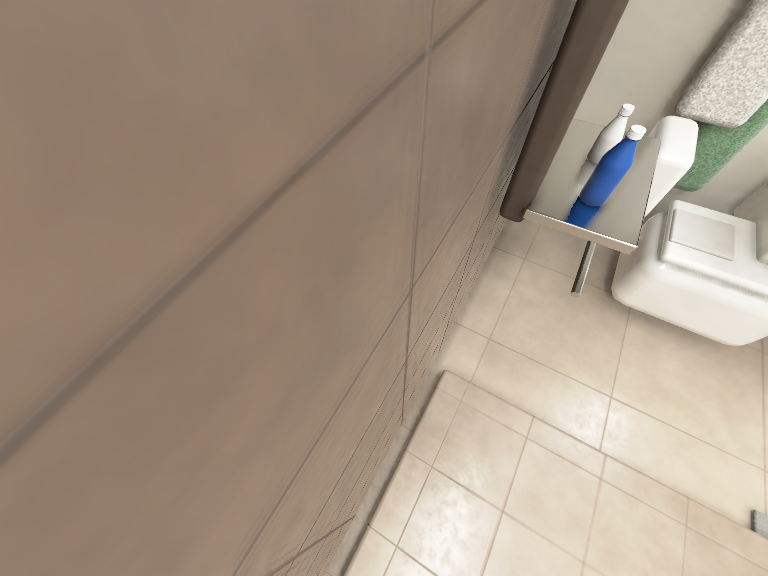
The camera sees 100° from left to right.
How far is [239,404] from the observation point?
188 millimetres

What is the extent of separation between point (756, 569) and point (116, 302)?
198.6cm

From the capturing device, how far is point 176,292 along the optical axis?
118 mm

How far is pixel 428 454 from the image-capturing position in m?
1.348

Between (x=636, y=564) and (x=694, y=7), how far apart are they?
81.59 inches

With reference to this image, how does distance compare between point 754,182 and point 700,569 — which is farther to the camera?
point 754,182

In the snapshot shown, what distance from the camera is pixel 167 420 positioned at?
5.57 inches

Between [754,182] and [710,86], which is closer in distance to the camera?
[710,86]

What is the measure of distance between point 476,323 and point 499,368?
26.1 centimetres

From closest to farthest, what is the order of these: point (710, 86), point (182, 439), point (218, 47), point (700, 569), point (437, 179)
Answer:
1. point (218, 47)
2. point (182, 439)
3. point (437, 179)
4. point (700, 569)
5. point (710, 86)

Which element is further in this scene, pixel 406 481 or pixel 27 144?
pixel 406 481

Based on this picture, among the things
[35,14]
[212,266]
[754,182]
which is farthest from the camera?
[754,182]

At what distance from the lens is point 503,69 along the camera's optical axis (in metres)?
0.399

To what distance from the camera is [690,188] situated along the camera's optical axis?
60.69 inches

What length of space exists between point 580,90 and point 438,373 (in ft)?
4.270

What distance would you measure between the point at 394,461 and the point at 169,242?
59.81 inches

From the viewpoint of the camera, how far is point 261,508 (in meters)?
0.295

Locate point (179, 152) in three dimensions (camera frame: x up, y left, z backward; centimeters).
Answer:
(4.1, 6.3, -9.8)

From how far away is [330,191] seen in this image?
17.8cm

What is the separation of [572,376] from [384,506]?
106.4 cm

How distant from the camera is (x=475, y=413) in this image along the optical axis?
1.427 metres

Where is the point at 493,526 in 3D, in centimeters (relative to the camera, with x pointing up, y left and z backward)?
(-90.3, -41.4, -121.3)

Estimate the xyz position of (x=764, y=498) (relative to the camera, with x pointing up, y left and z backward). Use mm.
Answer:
(-849, -1534, -1292)
